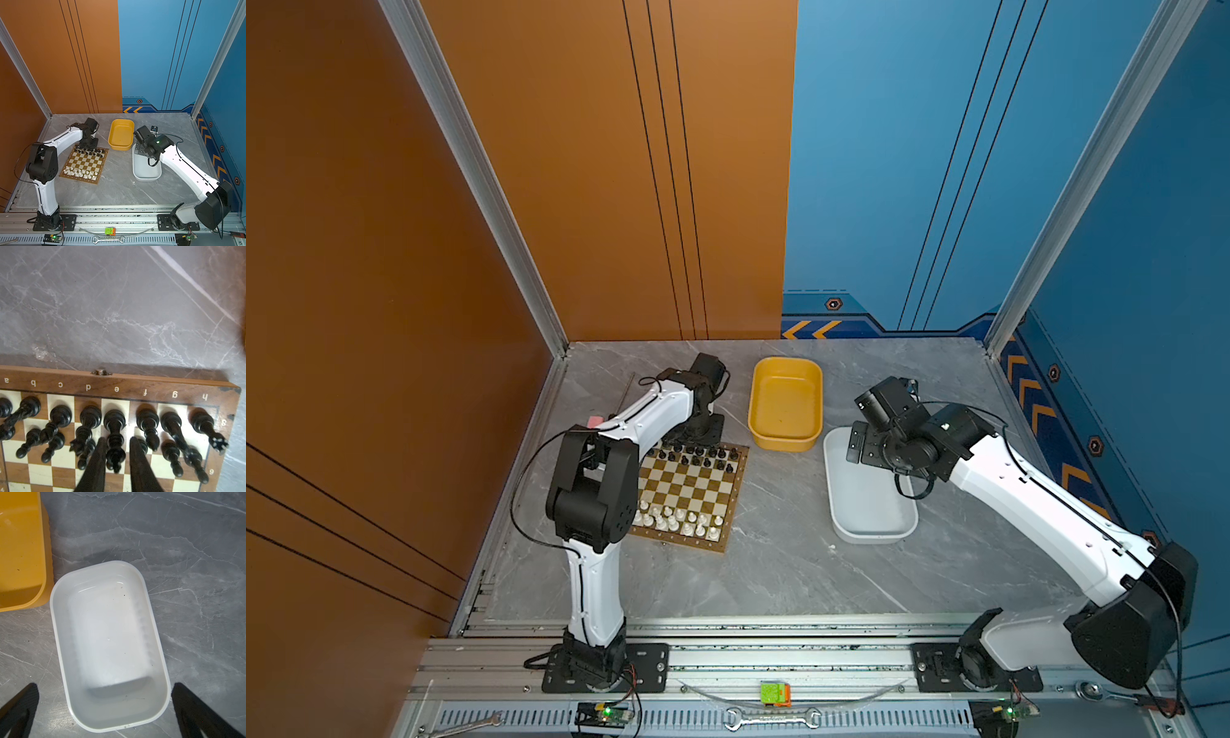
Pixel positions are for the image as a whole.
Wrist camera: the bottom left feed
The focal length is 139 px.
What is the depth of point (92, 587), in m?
0.29
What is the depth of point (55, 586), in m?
0.24
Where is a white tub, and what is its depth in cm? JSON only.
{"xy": [104, 630], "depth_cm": 28.7}
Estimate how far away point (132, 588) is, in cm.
28.1
